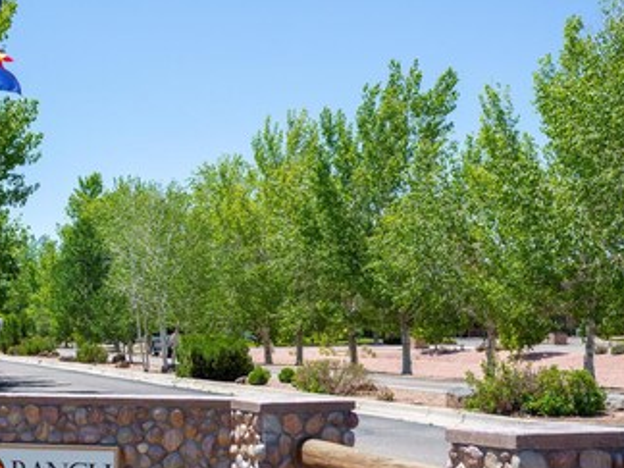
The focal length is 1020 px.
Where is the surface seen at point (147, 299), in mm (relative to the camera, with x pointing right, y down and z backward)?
(-6979, 2778, -42766)

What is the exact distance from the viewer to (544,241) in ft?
88.2

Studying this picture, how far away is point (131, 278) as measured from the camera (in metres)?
43.1

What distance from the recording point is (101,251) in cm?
5109

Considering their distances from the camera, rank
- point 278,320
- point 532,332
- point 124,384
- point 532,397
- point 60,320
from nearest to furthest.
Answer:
point 532,397
point 124,384
point 532,332
point 278,320
point 60,320

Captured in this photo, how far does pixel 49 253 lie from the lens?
69938 mm

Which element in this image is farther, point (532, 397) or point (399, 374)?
point (399, 374)

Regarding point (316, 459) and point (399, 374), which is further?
point (399, 374)

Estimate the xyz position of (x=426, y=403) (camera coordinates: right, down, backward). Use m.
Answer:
(2.70, 4.01, -24.28)

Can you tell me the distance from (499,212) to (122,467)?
1931 centimetres

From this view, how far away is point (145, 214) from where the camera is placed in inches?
1692

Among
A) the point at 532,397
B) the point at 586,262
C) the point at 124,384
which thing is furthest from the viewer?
the point at 124,384

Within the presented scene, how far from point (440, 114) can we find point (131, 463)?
3238 centimetres

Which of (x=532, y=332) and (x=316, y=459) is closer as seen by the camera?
(x=316, y=459)

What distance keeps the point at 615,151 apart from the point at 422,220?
349 inches

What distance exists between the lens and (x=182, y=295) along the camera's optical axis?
43.4 metres

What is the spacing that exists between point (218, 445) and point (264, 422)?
3.91 feet

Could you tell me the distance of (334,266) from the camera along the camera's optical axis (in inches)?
1503

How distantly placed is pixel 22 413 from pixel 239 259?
35.3 m

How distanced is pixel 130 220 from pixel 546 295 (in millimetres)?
21780

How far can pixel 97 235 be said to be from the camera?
51.5m

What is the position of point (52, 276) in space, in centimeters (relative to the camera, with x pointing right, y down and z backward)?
(-1429, 234, -5536)

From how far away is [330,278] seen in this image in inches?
1522
